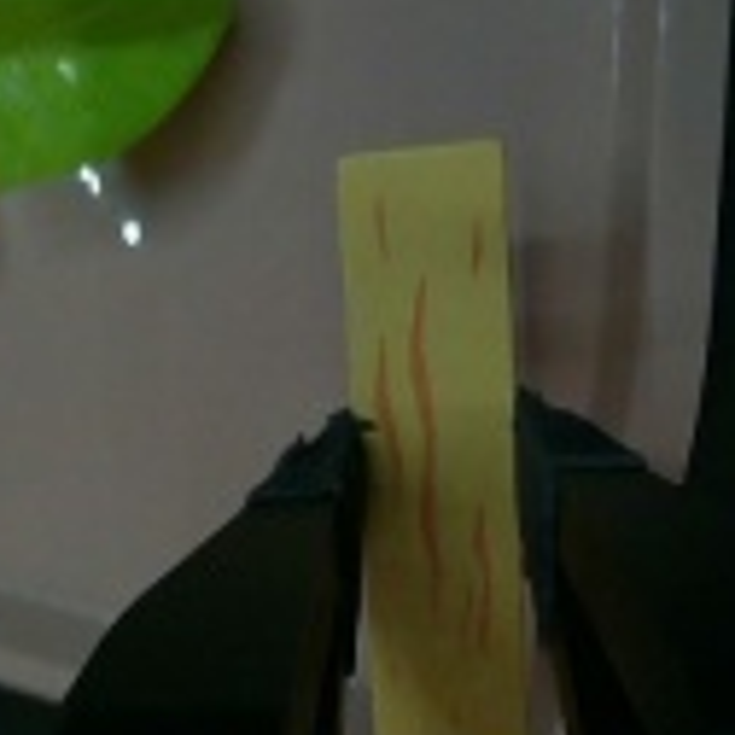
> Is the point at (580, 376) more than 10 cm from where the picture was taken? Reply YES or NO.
YES.
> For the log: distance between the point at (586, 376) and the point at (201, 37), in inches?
3.8 in.
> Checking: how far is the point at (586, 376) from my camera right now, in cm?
19.4 cm.
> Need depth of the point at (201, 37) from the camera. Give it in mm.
188 mm.
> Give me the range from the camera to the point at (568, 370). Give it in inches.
7.6 in.
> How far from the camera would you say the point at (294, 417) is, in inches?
8.3 in.
